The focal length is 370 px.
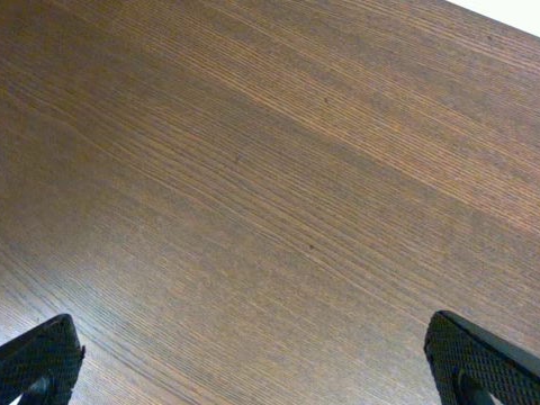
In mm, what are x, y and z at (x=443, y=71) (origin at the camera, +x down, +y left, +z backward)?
(-112, -148, -314)

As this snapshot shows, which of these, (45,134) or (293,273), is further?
(45,134)

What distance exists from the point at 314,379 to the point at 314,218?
137mm

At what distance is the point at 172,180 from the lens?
0.334 metres

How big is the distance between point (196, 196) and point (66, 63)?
19.0cm

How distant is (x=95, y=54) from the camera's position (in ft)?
1.150

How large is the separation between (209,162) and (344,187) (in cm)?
12.2

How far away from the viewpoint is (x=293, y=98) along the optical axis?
0.327m

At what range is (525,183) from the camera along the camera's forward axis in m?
0.302

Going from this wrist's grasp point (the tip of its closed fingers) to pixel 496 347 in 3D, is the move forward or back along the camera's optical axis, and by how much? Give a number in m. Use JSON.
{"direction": "back", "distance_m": 0.022}

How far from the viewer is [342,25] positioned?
0.326 m

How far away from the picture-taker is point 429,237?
1.008 feet

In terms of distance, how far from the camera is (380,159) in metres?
0.315

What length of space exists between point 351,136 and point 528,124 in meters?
0.142

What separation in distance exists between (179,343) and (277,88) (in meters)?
0.246

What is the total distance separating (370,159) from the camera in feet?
1.038

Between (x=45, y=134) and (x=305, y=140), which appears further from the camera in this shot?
(x=45, y=134)

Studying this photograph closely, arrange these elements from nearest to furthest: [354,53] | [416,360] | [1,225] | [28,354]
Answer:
[28,354] → [416,360] → [354,53] → [1,225]

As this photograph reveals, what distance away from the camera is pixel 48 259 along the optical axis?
13.47 inches

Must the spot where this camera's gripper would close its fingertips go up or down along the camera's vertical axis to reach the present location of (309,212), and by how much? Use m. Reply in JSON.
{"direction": "up", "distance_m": 0.026}

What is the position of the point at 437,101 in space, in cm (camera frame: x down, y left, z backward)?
(-8.5, -14.1, -31.3)

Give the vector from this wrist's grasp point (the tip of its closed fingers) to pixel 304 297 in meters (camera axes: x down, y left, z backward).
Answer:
(0.048, -0.034, -0.220)

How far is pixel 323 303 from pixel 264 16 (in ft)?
0.861

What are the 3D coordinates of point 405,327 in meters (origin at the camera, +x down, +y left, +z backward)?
(0.104, -0.112, -0.305)

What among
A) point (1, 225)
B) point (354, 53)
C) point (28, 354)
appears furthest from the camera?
point (1, 225)

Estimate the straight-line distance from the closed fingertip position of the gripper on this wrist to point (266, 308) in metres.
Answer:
0.230

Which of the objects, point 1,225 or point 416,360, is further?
point 1,225
